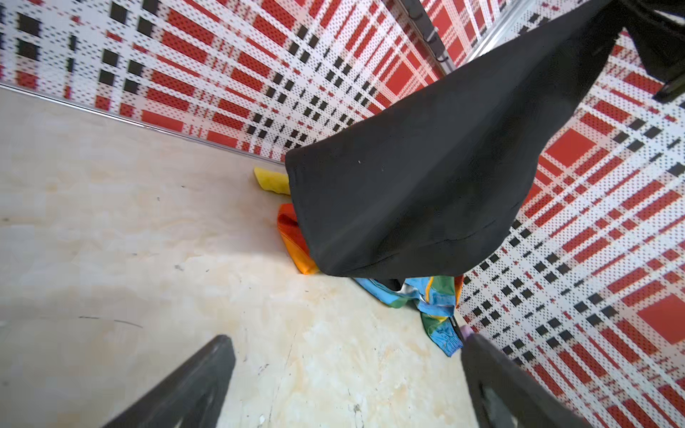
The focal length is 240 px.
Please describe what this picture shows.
A piece of black fabric hangs over a pale, marked surface, with multicolored cloth lying behind it and perforated panels patterned in red, white and black around the edge, while two dark gripper fingers appear at the bottom.

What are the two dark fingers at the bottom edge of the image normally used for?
They are normally used for grasping and holding objects.

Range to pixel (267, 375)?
Around 27.4cm

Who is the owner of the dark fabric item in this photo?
The photo does not provide any means of determining who owns it.

